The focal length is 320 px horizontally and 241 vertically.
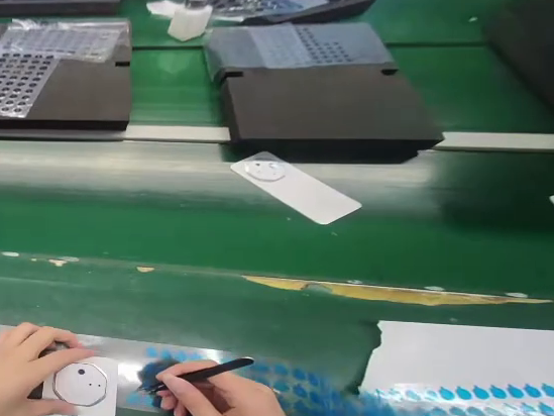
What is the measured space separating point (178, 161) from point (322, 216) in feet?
0.70

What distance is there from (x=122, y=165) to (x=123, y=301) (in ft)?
0.94

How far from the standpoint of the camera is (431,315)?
1.746 feet

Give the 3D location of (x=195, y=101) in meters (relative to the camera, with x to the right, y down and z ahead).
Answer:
(-0.131, -0.285, 0.768)

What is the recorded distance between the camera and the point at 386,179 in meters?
0.69

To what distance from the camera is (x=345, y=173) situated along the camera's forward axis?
672 mm

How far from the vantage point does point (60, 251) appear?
0.36 m

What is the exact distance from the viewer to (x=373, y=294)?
52.5 cm

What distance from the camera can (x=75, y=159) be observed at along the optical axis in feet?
1.60

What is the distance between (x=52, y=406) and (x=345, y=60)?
0.83 meters

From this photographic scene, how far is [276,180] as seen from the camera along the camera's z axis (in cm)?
60.4

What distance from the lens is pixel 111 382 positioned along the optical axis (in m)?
0.28

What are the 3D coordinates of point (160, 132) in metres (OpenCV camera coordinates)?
(-0.157, -0.182, 0.617)

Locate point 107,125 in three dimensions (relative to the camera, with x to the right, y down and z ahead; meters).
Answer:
(-0.218, -0.192, 0.538)

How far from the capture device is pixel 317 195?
0.61 metres
